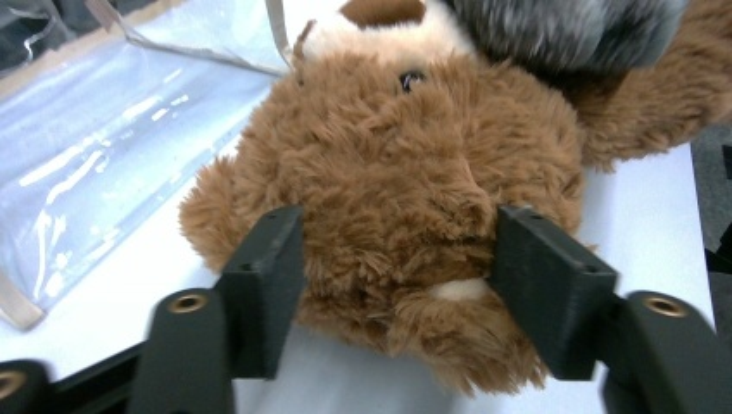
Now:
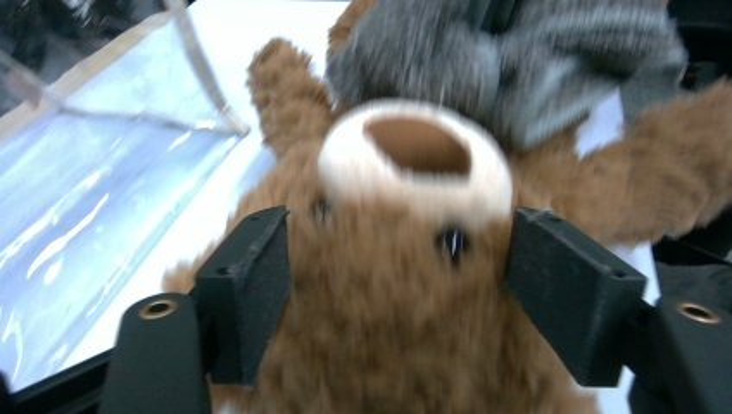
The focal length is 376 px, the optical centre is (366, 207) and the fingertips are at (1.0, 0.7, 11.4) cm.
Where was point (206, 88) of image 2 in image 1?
[273, 25]
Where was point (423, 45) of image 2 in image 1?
out of view
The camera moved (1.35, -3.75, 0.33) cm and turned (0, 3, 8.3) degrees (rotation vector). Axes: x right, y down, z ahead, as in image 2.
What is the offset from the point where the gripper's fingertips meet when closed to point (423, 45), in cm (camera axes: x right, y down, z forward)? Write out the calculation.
In image 1: out of view, so can't triangulate
Depth ≈ 14.8 cm
Right of the camera = (x − centre x) × depth ÷ focal length = (423 − 366) × 14.8 ÷ 376 = 2.2 cm
Down from the camera = (y − centre y) × depth ÷ focal length = (45 − 207) × 14.8 ÷ 376 = -6.4 cm
Offset = (right, down, depth) − fingertips = (2.2, -6.4, 14.8) − (1.0, 0.7, 11.4) = (1.2, -7.1, 3.4) cm
Between the fingers? no
